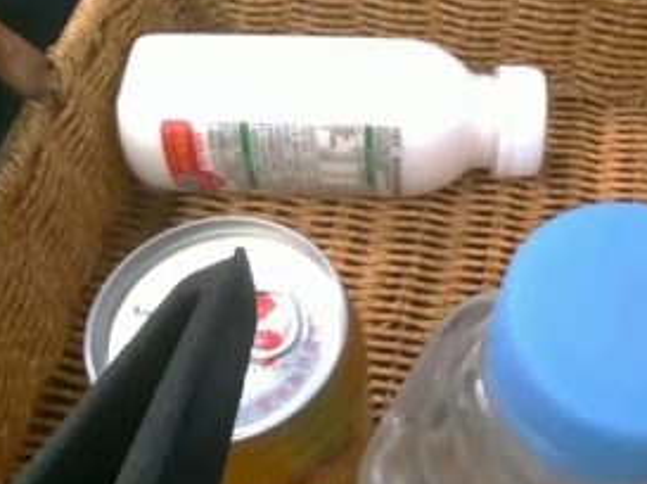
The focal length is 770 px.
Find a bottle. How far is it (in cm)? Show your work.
Position in the image: (257, 112)
Edge pixels: (117, 110), (545, 120)
Size in pixels = √((545 - 117)² + (120 - 110)²) = 428 px
True size ≈ 15.2 cm
Distance = focal length × true size / size in pixels = 770 × 15.2 / 428 = 27.3 cm
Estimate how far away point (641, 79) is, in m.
0.327
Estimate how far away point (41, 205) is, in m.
0.247
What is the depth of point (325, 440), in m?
0.185
